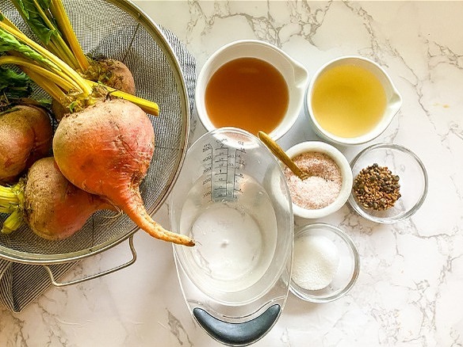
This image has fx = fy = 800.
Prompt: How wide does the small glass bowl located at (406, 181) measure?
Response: 2.9in

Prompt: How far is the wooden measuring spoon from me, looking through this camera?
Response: 28.8in

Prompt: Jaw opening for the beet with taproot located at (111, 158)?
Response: 3.0in

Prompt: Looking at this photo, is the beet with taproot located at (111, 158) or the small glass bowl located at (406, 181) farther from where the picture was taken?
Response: the small glass bowl

